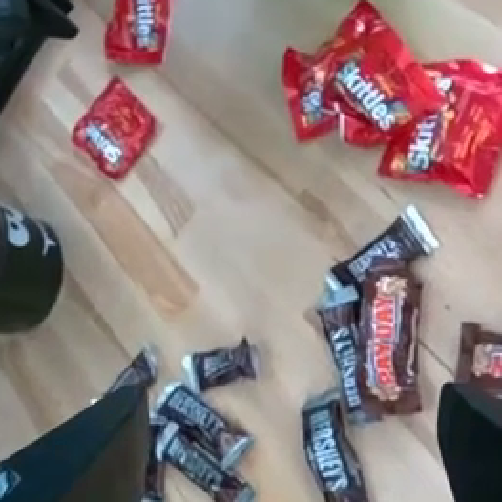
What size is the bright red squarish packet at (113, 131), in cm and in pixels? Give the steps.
True size: about 6.5 cm
Edge pixels: (92, 159), (138, 102)
Size in the image = sqrt((138 - 92)^2 + (159 - 102)^2) = 73 px
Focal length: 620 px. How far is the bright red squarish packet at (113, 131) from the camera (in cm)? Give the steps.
Distance = focal length * true size / size in the image = 620 * 6.5 / 73 = 55.2 cm
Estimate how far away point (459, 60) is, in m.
0.390
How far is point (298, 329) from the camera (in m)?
0.433
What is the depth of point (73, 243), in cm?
56.3
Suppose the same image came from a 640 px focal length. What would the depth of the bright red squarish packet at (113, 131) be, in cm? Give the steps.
Distance = focal length * true size / size in the image = 640 * 6.5 / 73 = 57.0 cm
